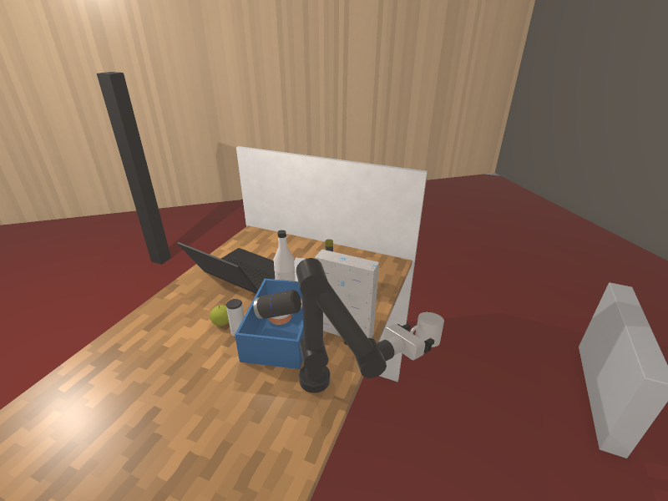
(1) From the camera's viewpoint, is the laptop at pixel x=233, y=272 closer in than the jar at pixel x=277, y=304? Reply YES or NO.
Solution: NO
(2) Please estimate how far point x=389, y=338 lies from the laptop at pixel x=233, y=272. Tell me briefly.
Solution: ~0.66 metres
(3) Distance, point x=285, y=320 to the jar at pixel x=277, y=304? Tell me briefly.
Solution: approx 0.14 metres
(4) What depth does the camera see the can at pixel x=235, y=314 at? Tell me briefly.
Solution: 1.25 metres or so.
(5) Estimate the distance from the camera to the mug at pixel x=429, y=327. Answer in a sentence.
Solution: I'd say 1.12 metres.
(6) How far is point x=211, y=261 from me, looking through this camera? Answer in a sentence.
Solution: The depth is 1.45 metres.
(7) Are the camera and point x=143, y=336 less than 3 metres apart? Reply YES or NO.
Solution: YES
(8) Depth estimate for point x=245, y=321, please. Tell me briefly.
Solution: About 1.20 metres.
